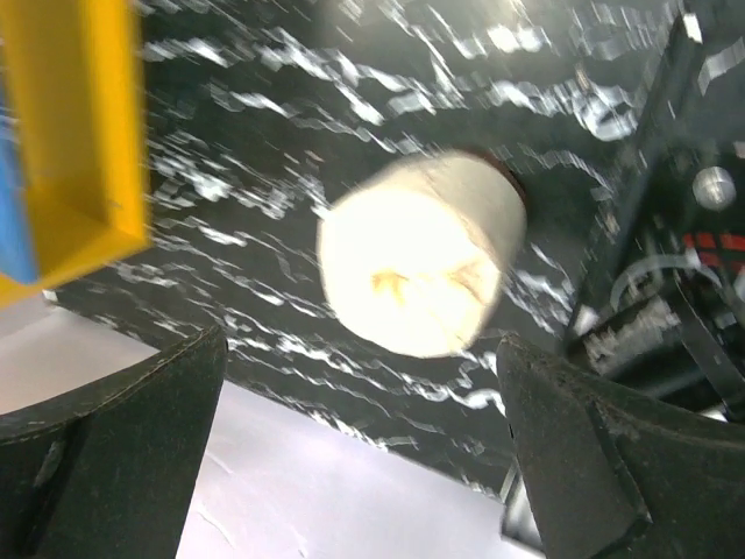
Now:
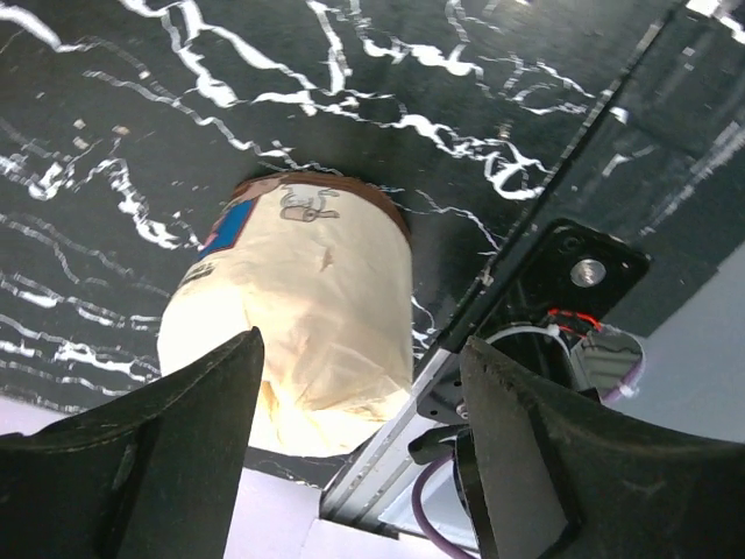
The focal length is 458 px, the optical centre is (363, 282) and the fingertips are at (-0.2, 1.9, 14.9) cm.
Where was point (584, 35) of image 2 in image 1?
out of view
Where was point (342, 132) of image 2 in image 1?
[457, 120]
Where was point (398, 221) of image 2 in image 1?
[510, 179]
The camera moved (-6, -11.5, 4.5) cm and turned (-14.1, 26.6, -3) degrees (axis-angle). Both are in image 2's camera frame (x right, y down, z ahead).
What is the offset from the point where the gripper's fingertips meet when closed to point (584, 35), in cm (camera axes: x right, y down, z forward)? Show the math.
Same point in image 1: out of view, so can't triangulate
Depth: about 21.0 cm
Right of the camera: about 10.3 cm
Down from the camera: about -11.5 cm
From the fingertips = (right, down, depth) - fingertips = (10.3, -11.5, 21.0) - (-0.2, 1.9, 14.9) = (10.5, -13.4, 6.1) cm
Between the fingers? no
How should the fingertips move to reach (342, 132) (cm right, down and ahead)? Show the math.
Same point in image 1: (457, 120)
Lens distortion: small
Corrected for the turn = (457, 120) rotated by (14.1, -26.6, 3) degrees = (250, -26)
Shift in y = -26 - 132 = -158 px
Pixels from centre = -26 - 282 = -308 px
Depth = (focal length * move down - pixels from centre * move ahead) / shift = (458 * (-11.5) - (-308) * 4.5) / (-158) = (-5267 - (-1386)) / (-158) = -3881 / (-158) = 24.6 cm
Right of the camera = (x - centre x) * depth / focal length = (342 - 363) * 24.6 / 458 = -1.1 cm
Down from the camera = (y - centre y) * depth / focal length = (132 - 282) * 24.6 / 458 = -8.1 cm
From the fingertips = (right, down, depth) - fingertips = (-1.1, -8.1, 24.6) - (-0.2, 1.9, 14.9) = (-0.9, -10.0, 9.7) cm
Between the fingers? no
